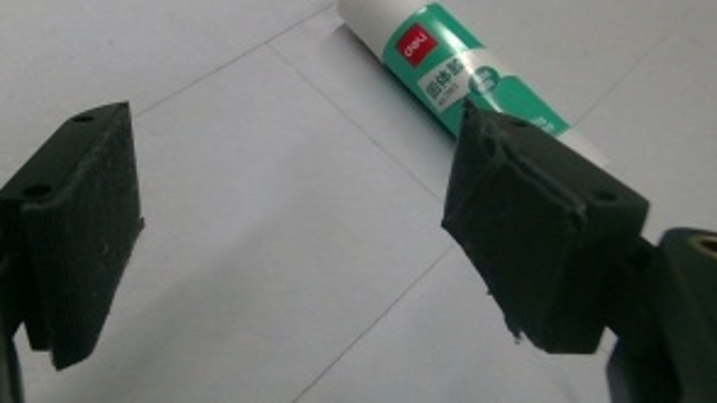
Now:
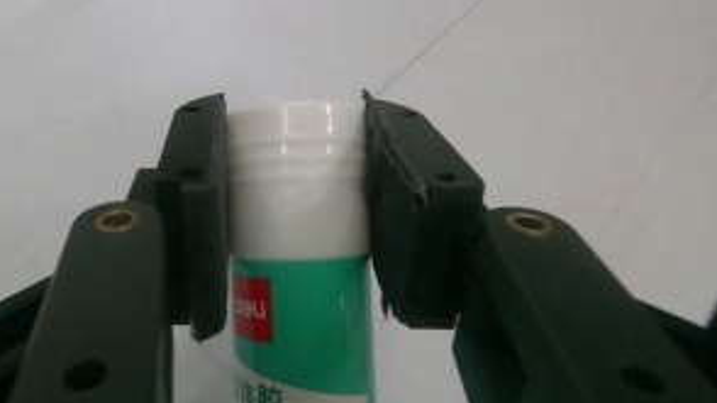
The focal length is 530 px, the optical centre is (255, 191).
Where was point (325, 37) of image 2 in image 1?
out of view
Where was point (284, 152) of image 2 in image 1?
out of view
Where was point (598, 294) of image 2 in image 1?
on the gripper
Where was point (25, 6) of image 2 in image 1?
out of view
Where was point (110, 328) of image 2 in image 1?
on the gripper
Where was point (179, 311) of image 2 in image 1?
on the gripper
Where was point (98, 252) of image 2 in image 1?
on the gripper
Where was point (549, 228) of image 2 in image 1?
on the gripper
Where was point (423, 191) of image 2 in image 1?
on the gripper
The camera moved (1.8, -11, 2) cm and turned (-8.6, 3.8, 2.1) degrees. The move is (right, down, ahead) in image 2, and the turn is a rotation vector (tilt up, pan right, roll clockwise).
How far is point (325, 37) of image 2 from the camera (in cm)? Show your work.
Same point in image 1: out of view, so can't triangulate
Estimated depth ≈ 19.7 cm
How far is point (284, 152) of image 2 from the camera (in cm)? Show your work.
Same point in image 1: out of view, so can't triangulate
Estimated depth ≈ 9.8 cm
